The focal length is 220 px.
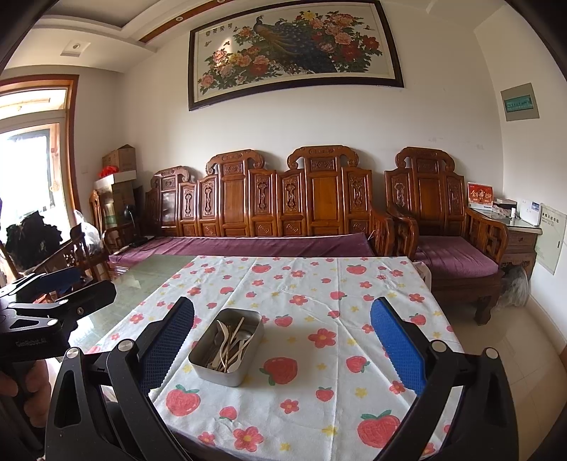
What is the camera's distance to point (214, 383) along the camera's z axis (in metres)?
0.376

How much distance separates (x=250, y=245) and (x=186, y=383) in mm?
1126

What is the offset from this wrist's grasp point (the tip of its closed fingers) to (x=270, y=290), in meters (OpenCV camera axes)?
(-0.043, 0.137, 0.604)

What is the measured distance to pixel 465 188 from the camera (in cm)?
123.1

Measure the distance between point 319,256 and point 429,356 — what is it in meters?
1.144

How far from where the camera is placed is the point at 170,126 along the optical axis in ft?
5.551

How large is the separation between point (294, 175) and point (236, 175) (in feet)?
1.532

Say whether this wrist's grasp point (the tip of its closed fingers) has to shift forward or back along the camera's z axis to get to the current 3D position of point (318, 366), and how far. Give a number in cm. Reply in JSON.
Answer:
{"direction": "forward", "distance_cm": 28.3}

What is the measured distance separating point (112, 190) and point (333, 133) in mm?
2027

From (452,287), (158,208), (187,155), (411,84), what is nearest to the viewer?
(452,287)

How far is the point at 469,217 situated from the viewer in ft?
3.858

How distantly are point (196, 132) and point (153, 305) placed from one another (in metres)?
1.584

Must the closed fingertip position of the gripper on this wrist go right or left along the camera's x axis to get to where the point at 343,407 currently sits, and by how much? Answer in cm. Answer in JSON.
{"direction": "right", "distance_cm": 11.3}

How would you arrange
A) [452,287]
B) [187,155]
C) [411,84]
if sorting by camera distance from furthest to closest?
[187,155] → [411,84] → [452,287]

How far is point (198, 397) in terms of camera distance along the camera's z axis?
0.337 m

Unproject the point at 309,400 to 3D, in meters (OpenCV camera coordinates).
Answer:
(0.052, 0.308, 0.332)

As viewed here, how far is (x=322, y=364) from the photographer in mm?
419

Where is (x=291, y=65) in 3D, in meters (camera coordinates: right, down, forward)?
(0.068, -1.346, 1.297)

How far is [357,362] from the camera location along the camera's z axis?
405 millimetres

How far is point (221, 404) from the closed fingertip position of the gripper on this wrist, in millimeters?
369

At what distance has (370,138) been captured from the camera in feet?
4.540

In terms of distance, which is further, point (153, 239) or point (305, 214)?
point (153, 239)

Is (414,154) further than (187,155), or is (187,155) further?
(187,155)

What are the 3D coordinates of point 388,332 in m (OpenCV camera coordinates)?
(0.053, 0.047, 0.094)

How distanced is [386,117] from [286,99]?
2.494ft

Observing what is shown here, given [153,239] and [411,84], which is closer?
[411,84]

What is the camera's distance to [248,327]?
1.808 feet
